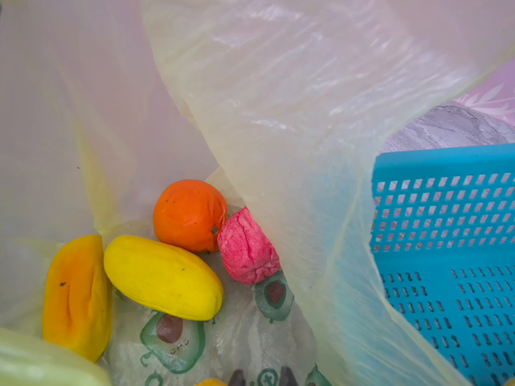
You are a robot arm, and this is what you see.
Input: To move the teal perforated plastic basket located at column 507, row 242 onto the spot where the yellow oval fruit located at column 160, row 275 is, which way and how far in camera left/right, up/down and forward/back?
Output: left 33.9 cm, down 2.6 cm and back 3.7 cm
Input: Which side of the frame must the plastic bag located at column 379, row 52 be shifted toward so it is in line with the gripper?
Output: left
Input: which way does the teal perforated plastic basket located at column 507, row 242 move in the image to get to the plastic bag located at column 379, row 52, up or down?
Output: up
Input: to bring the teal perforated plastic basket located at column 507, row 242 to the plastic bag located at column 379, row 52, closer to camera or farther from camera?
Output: closer
